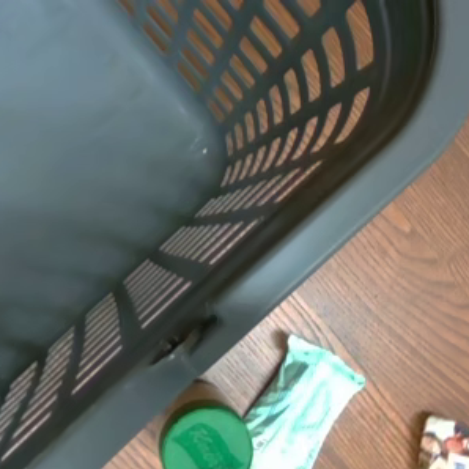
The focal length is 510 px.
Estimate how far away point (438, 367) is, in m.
0.484
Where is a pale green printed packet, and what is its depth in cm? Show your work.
Location: (299, 406)
Edge pixels: (263, 395), (327, 433)
Size in pixels = √((327 - 263)² + (433 - 395)²) = 74 px
Real size ≈ 6.3 cm
Distance from the camera = focal length · real size / size in pixels = 510 · 6.3 / 74 = 43.4 cm
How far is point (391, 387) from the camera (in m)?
0.475
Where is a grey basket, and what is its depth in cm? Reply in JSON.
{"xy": [48, 181], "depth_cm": 40.8}
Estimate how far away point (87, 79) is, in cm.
40.9
